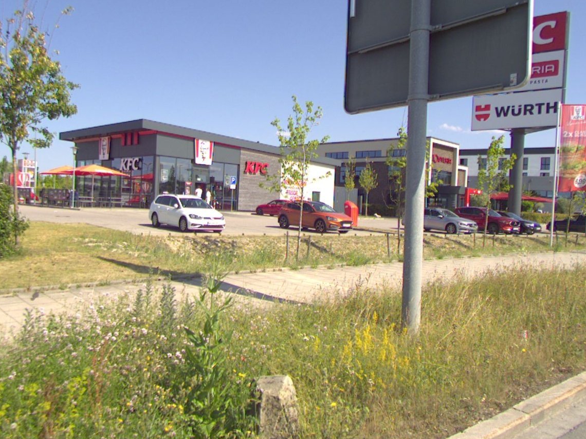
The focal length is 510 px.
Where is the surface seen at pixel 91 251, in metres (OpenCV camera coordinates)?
(-4.50, 0.70, 10.96)

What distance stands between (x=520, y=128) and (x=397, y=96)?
52327 millimetres

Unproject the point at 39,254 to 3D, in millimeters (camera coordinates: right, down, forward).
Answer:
(-5235, 697, 10043)

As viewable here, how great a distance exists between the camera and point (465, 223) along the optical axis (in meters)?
30.6

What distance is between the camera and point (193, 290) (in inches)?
296

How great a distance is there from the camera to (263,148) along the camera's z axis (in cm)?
4639

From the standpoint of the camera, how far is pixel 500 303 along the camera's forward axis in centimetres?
805

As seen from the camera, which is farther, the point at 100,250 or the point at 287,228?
the point at 287,228

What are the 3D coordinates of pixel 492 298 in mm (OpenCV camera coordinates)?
(3032, 1159, 8269)

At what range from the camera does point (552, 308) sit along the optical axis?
8644 millimetres

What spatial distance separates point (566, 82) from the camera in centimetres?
5071

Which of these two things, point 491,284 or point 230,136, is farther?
point 230,136

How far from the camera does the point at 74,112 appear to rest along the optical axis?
1042cm

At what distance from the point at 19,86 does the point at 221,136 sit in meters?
32.9

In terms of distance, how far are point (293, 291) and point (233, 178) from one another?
115 ft

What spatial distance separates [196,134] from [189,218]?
22.1 m

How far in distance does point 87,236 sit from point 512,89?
49659mm

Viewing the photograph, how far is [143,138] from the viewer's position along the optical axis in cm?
3932

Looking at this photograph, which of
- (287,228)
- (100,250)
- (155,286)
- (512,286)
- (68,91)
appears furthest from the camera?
(287,228)

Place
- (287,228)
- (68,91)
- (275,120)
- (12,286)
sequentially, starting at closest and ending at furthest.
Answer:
(12,286), (68,91), (275,120), (287,228)

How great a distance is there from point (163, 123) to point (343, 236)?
2058 centimetres

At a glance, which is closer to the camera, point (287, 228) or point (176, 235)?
point (176, 235)

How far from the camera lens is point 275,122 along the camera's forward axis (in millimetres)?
16093
